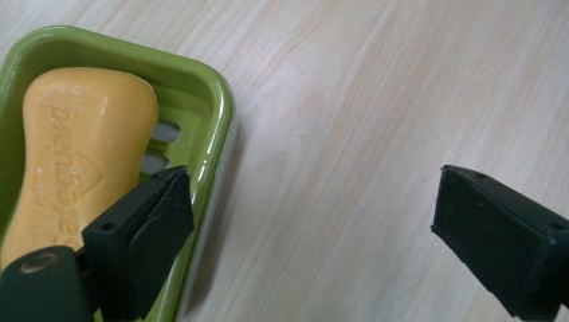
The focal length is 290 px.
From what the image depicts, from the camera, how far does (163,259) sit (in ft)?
0.25

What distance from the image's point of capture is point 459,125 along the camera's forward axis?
0.17 metres

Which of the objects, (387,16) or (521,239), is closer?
(521,239)

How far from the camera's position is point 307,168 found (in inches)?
6.24

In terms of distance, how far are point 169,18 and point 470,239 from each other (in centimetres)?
17.3

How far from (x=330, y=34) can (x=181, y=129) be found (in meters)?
0.10

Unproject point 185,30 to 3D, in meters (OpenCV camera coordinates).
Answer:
(-0.055, -0.073, 0.161)

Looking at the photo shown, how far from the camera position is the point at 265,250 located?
15.2 centimetres

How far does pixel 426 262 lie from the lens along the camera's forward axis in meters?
0.16

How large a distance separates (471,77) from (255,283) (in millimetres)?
172

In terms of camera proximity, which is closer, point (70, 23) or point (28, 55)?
point (28, 55)

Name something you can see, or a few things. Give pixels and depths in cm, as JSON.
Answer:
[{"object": "green soap dish", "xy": [208, 87], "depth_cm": 12.2}, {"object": "yellow soap bar", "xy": [73, 153], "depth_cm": 10.7}]

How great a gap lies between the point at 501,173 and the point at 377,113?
0.08 meters

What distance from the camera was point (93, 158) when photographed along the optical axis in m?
0.11

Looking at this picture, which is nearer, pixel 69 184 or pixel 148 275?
pixel 148 275

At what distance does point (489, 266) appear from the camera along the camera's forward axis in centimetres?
7.3

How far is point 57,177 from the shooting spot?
10.5 cm

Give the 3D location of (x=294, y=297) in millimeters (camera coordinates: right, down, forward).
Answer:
(5, 71, 151)
